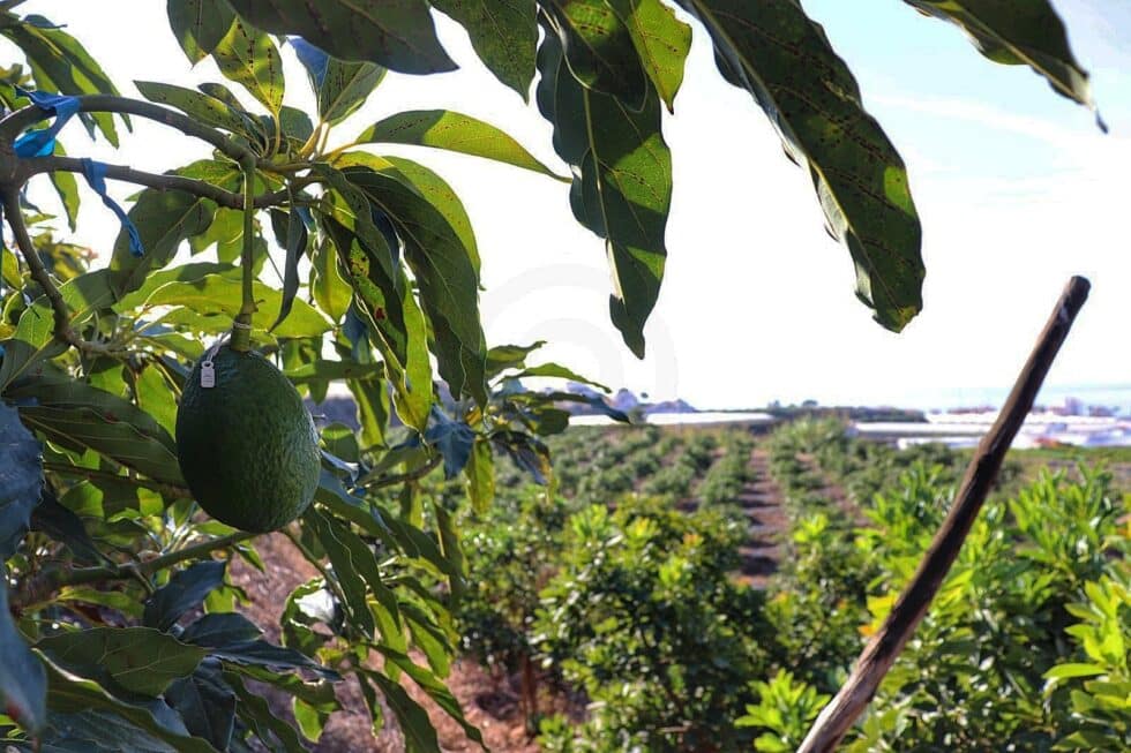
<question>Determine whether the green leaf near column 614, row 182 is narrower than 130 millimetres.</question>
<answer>yep</answer>
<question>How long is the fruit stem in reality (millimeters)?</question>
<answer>104 millimetres</answer>
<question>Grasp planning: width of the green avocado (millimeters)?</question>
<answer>76 millimetres</answer>
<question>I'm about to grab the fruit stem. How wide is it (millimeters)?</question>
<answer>8 millimetres</answer>
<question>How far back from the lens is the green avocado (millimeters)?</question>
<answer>752 millimetres</answer>
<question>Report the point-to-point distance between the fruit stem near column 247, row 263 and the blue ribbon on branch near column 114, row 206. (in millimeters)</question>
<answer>71 millimetres</answer>
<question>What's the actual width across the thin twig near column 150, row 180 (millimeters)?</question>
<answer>7 millimetres</answer>
